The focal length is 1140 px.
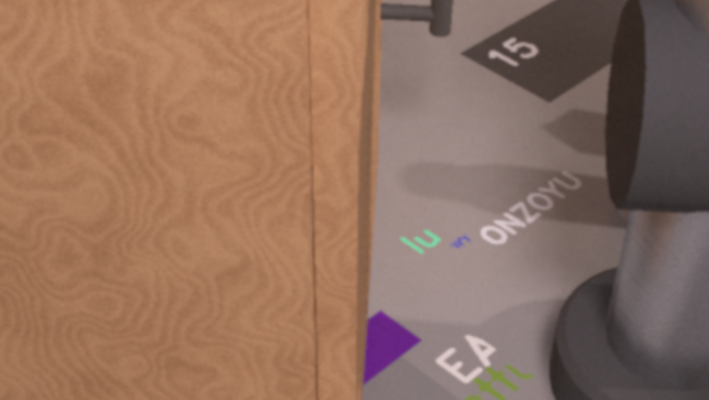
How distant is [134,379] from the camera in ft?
1.381

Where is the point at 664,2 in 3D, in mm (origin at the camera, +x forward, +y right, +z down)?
(409, 113, -72)

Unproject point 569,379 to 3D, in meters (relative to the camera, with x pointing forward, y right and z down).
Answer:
(0.502, 0.096, 0.080)

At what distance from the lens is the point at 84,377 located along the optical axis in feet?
1.384

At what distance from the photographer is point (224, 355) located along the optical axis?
1.345ft

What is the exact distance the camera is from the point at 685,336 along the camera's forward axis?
1.535 ft

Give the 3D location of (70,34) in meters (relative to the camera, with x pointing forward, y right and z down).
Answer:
(0.325, -0.078, -0.046)

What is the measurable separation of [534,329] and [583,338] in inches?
2.11

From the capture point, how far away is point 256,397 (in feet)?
1.393

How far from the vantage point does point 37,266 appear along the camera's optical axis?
38.6 centimetres

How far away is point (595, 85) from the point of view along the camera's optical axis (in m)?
0.726

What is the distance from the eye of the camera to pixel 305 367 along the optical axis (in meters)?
0.412

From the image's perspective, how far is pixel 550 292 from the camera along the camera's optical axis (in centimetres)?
58.4
